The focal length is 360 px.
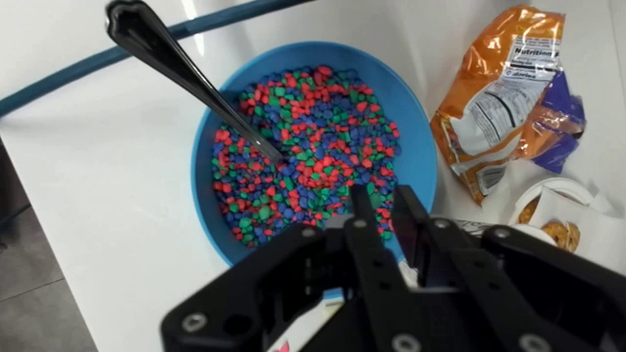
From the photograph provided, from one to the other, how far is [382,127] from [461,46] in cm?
14.0

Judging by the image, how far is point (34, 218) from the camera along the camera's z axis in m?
1.000

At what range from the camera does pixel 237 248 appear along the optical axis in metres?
0.245

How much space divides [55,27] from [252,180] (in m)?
0.170

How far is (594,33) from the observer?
0.410m

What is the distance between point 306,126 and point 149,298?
0.593 ft

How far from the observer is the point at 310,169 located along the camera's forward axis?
274 mm

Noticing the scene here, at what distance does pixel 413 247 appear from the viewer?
0.146 meters

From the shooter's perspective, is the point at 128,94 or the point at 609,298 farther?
the point at 128,94

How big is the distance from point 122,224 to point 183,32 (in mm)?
152

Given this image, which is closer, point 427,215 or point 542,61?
point 427,215

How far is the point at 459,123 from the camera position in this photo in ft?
0.966

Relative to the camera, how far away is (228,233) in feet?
0.807

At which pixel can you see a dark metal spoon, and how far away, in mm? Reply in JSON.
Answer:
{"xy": [195, 83], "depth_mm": 205}

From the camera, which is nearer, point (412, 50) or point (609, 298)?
point (609, 298)

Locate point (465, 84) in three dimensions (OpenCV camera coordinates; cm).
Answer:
(12.9, -8.0, 31.0)

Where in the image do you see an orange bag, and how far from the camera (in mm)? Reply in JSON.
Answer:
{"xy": [494, 93], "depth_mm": 299}

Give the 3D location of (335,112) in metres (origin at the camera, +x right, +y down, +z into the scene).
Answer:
(0.015, -0.050, 0.275)

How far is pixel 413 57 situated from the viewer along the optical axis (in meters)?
0.337
